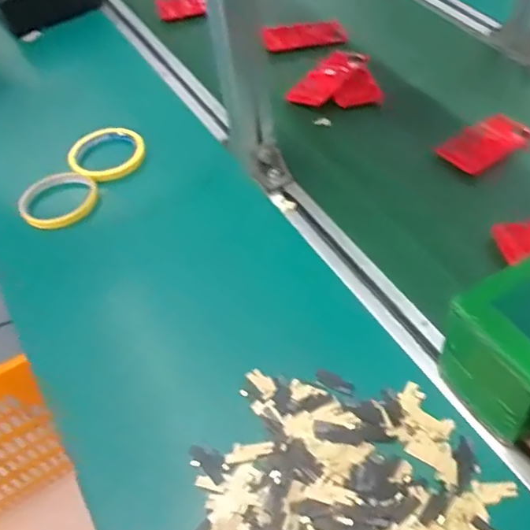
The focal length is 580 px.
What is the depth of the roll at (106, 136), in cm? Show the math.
Edge pixels: (67, 155), (145, 155)
Actual size ≈ 10.0 cm
Apparent size = 145 - 67 = 78 px
Depth = focal length × actual size / apparent size = 580 × 10.0 / 78 = 74.4 cm
